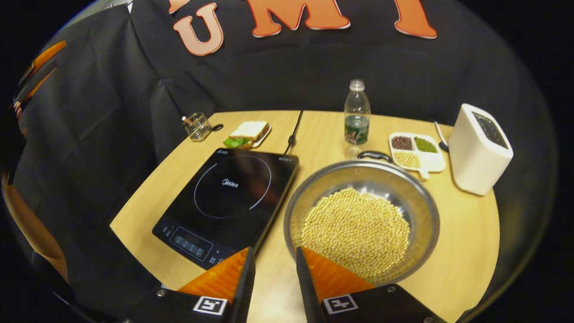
(1) Camera distance of the point at (404,215)?
Solution: I'd say 288 mm.
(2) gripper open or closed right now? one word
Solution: Open
(3) How far off is the sandwich at (248,132) from whoever took this picture?
Solution: About 575 mm.
(4) Could you estimate how far the spot at (362,220) is from the camera?
Solution: 308 mm.
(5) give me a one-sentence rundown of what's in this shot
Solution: A two-fingered gripper with orange pads is over a light wooden table holding a black Midea cooktop, a metal pan full of yellowish beans, a plastic bottle, a sandwich, a sectioned white tray and a white device, with a dark cloth behind.
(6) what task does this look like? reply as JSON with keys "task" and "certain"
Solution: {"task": "possibly handling the beans or other items on a kitchen-style tabletop", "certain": false}
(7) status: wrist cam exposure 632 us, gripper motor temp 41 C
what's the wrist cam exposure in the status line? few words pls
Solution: 632 us
